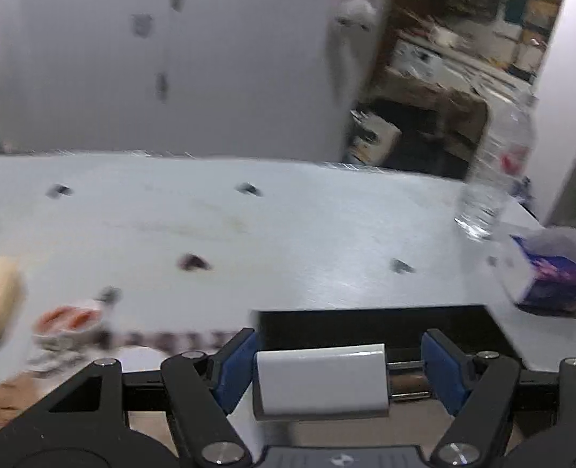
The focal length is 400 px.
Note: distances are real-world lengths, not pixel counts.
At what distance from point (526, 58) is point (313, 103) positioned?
5.757 ft

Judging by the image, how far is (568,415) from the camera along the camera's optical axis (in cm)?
6.0

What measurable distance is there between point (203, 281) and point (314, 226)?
0.555 feet

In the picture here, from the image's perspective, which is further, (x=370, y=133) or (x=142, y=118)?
(x=370, y=133)

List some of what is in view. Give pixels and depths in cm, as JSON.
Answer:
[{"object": "table", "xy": [289, 228], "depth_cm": 47.9}, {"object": "white plug adapter", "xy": [321, 380], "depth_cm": 11.8}]

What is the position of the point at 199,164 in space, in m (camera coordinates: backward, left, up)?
(-0.575, 0.132, 0.101)

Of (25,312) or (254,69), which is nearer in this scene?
(25,312)

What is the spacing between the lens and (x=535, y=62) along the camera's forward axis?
190.1 cm

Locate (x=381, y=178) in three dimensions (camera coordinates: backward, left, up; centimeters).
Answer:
(-64.7, -15.4, 9.3)

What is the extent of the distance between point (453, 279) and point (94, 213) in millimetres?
432

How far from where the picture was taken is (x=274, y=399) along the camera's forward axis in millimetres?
118

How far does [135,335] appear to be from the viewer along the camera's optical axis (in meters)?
0.308

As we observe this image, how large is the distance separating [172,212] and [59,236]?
5.49 inches

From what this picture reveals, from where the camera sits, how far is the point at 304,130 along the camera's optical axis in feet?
3.945

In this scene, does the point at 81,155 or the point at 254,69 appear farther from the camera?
the point at 254,69

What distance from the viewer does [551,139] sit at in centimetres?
153.0

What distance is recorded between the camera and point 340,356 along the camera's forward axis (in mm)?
120

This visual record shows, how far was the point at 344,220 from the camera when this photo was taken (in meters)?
0.515
